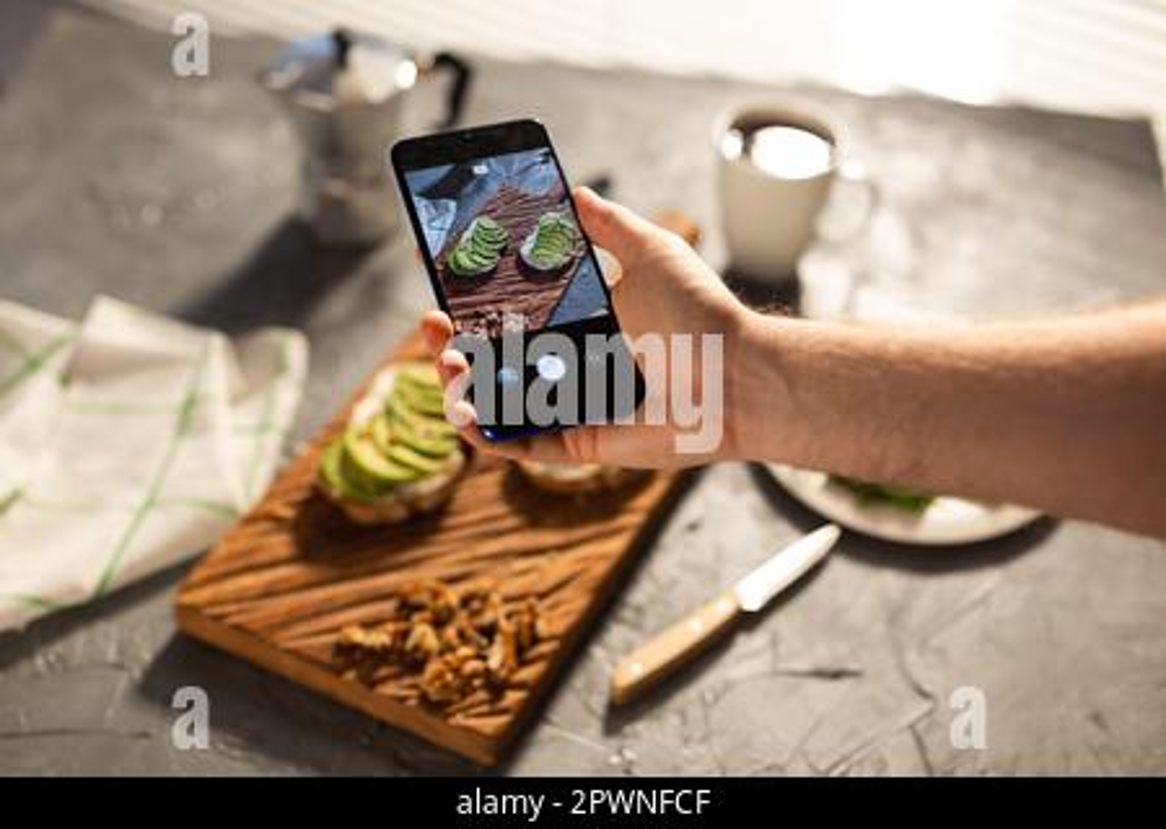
- true width of the white mug located at (778, 185): 102 millimeters
- the black smartphone located at (516, 278) span across: 82 millimeters
- longest side of the black smartphone located at (516, 278): 166 millimeters
- the knife located at (719, 615) end-to-end length: 152 millimeters
- true width of the knife located at (719, 615): 18 millimeters
